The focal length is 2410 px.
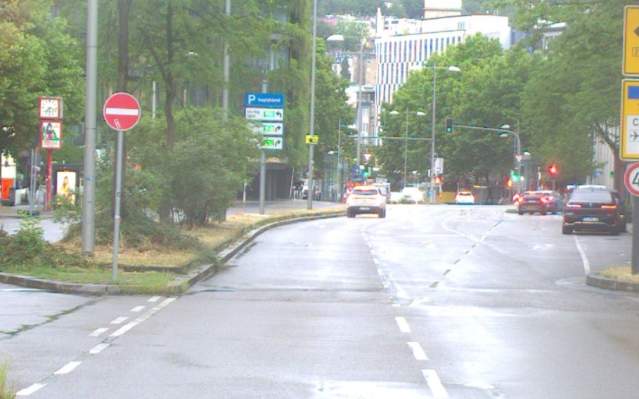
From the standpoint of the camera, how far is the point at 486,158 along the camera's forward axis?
138 feet

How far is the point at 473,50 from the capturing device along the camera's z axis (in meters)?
42.1

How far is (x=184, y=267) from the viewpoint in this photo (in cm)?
4222

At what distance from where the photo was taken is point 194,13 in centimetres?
5887

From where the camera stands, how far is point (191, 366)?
2211cm

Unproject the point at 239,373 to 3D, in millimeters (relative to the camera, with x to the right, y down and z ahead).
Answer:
(-710, 1528, 21294)

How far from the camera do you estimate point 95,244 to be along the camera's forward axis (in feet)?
158

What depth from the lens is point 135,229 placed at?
4857cm

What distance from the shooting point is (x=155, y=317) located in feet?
101

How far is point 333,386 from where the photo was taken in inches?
780
